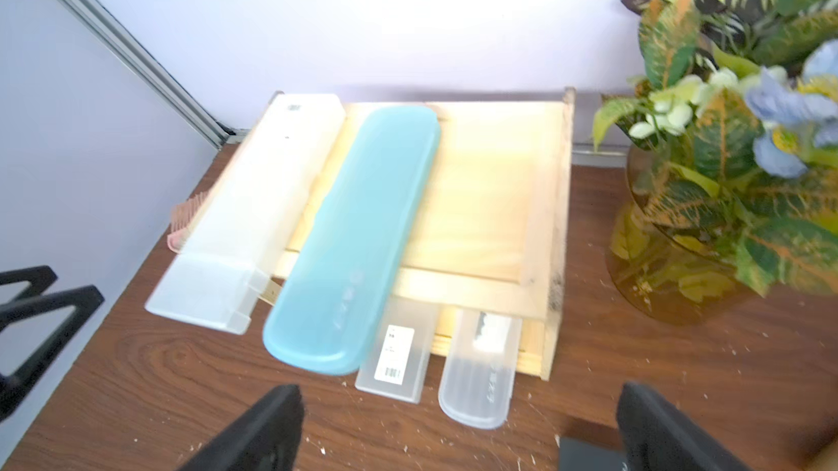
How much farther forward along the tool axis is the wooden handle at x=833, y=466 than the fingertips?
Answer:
10.8 centimetres
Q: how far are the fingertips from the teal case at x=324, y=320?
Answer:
15.2 centimetres
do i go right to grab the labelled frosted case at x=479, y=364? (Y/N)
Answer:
Y
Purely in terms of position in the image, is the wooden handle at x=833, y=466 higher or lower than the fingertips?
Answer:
Lower
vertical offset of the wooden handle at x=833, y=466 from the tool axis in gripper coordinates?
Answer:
22.5 centimetres down
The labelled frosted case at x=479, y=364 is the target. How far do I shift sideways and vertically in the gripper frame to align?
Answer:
3.9 centimetres to the right; 22.4 centimetres down
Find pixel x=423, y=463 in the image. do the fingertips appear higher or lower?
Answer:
Higher
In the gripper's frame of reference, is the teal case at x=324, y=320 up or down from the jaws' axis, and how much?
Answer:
7.3 centimetres down
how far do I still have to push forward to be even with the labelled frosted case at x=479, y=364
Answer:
20.5 centimetres
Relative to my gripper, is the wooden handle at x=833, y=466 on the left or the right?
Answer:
Right
